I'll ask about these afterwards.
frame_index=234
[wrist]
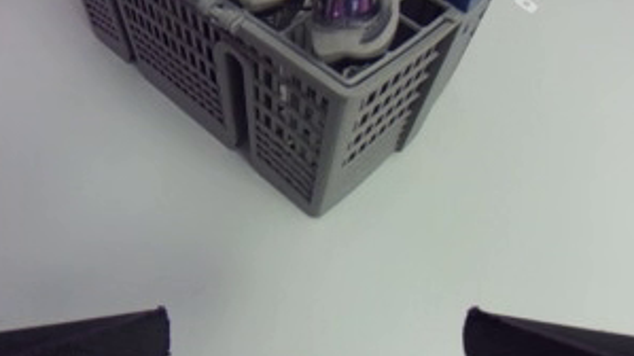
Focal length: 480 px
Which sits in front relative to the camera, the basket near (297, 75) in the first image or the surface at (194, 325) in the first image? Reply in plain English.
Out of the basket near (297, 75) in the first image and the surface at (194, 325) in the first image, closest to the camera is the basket near (297, 75) in the first image.
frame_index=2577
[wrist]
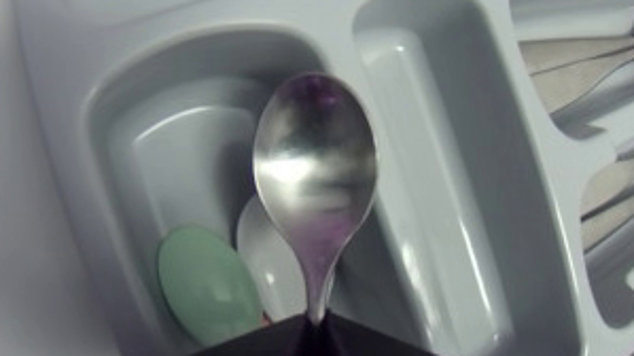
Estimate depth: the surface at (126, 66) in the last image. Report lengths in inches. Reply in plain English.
The estimated depth of the surface at (126, 66) in the last image from the camera is 4.0 inches.
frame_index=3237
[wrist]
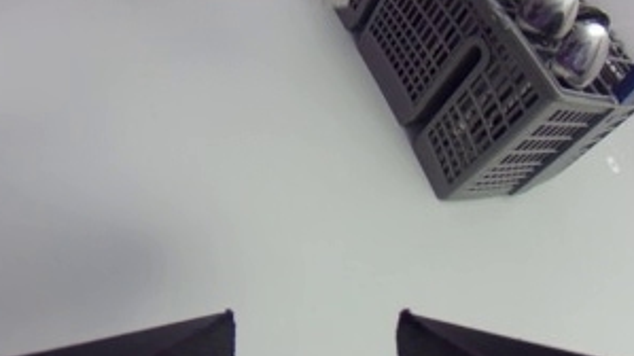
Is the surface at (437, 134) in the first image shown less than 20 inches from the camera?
yes
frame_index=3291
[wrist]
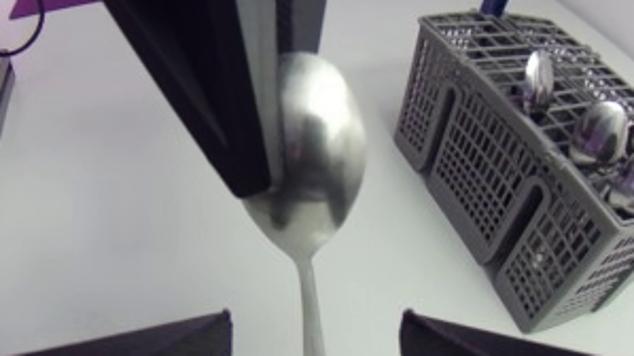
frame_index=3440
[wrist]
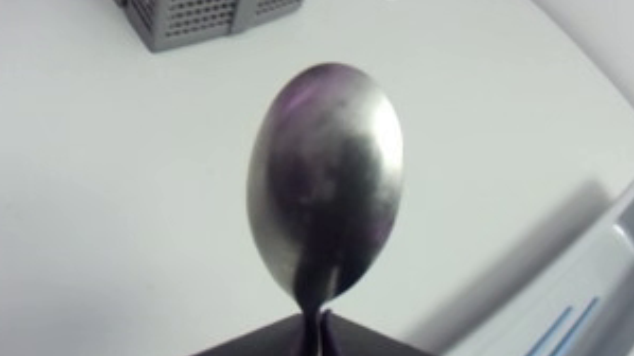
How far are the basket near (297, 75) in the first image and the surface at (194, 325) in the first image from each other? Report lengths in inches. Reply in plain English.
A string stretched from the basket near (297, 75) in the first image to the surface at (194, 325) in the first image would measure 5.5 inches.
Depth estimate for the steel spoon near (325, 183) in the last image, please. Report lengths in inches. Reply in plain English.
The camera is separated from the steel spoon near (325, 183) in the last image by 3.8 inches.
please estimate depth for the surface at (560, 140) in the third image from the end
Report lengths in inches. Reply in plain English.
The camera sees the surface at (560, 140) in the third image from the end at a depth of 11.0 inches.
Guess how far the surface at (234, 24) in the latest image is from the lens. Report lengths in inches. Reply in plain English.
The surface at (234, 24) in the latest image appears at a camera distance of 13.6 inches.
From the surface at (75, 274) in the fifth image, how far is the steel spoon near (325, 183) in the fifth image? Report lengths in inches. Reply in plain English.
The Euclidean distance from the surface at (75, 274) in the fifth image to the steel spoon near (325, 183) in the fifth image measures 7.6 inches.
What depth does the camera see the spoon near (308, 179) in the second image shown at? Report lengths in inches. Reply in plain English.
The camera sees the spoon near (308, 179) in the second image shown at a depth of 4.2 inches.
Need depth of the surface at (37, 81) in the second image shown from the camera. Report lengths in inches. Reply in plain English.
In camera coordinates, the surface at (37, 81) in the second image shown has a depth of 3.8 inches.
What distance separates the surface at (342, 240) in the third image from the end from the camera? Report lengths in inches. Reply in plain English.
The surface at (342, 240) in the third image from the end lies at roughly 10.8 inches from the camera.
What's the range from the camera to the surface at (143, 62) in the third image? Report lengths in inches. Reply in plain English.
Along the camera's viewing axis, the surface at (143, 62) in the third image is 11.6 inches out.
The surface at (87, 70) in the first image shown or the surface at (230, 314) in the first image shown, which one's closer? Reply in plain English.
Of the two, the surface at (230, 314) in the first image shown and the surface at (87, 70) in the first image shown, the one nearest the camera is the surface at (230, 314) in the first image shown.
